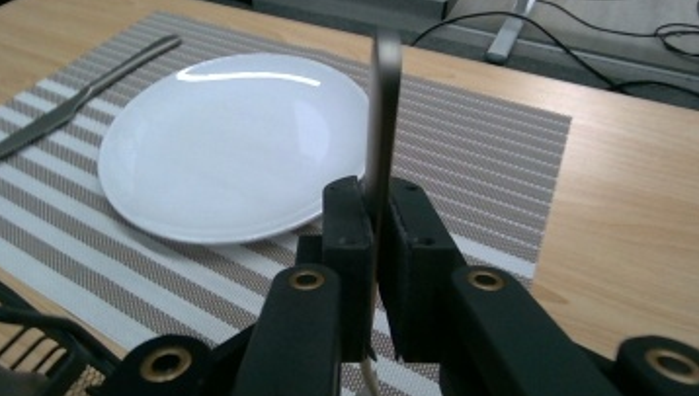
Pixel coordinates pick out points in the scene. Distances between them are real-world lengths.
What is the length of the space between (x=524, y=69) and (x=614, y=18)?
20.49 inches

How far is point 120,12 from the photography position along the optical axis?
0.47m

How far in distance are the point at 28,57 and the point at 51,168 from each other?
19.2 centimetres

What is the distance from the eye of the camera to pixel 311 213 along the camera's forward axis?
0.26 meters

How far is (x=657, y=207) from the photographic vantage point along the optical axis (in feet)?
0.92

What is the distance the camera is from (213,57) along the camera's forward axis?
40.7cm

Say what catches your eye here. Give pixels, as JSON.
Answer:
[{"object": "fork", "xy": [383, 118]}]

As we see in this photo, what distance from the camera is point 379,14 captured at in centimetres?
171.1

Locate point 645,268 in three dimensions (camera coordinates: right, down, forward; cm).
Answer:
(17.2, 4.1, 25.2)

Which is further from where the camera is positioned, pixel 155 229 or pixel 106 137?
pixel 106 137

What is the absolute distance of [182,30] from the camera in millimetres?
444

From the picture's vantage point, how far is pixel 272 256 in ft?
0.85

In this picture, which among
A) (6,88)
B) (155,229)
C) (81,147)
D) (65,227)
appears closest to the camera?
(155,229)

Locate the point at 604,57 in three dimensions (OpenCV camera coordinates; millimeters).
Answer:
(869, -481, 1463)

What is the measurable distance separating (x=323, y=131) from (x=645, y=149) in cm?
23.7

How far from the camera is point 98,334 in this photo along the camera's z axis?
8.95 inches

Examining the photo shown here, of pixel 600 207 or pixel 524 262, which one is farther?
pixel 600 207

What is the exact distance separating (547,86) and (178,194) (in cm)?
31.2
